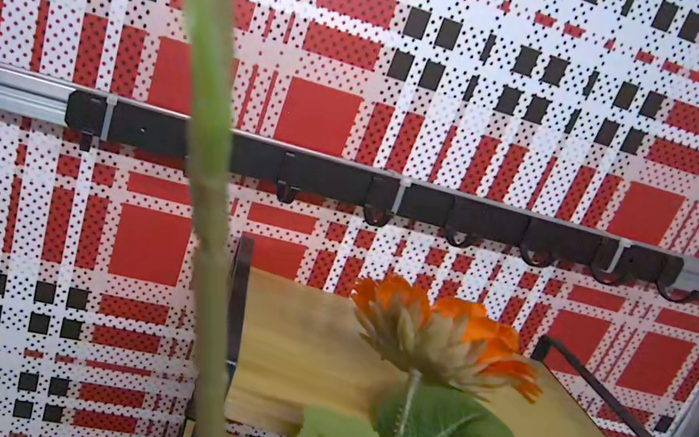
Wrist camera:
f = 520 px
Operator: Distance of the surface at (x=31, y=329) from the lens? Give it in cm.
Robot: About 44.8 centimetres.
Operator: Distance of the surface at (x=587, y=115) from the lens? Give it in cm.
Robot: About 56.6 centimetres.
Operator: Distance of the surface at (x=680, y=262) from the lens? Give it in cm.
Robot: About 62.2 centimetres.
